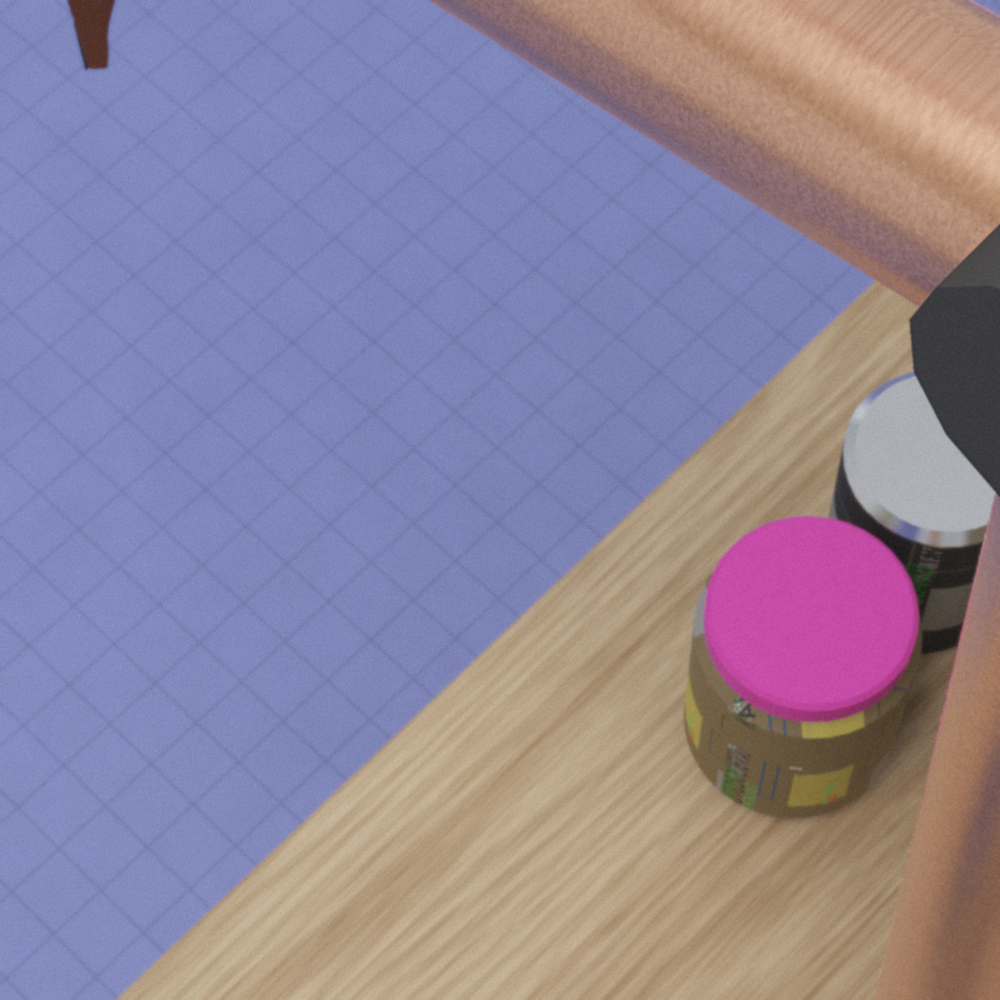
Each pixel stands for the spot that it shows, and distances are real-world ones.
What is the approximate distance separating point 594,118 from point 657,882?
3.656ft

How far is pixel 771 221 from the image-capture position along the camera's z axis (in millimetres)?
2055

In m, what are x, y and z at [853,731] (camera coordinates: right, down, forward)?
(0.127, 0.083, 1.001)

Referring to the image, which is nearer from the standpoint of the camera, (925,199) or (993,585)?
(925,199)

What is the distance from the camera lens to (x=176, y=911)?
1.827 metres

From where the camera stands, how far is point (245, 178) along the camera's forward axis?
2.079 m

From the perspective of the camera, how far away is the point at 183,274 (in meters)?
2.043

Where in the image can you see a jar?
[800,666]

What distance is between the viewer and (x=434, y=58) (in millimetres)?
2124

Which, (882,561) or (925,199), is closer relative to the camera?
(925,199)

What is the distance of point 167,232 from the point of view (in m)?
2.059

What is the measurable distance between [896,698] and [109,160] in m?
1.213

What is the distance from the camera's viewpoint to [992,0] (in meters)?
2.139

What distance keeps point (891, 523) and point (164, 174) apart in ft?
3.811

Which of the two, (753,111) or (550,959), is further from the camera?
(550,959)

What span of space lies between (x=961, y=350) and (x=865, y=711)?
1.778 feet

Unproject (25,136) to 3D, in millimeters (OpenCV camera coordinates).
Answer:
(-359, -275, 2099)

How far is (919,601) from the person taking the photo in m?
1.061
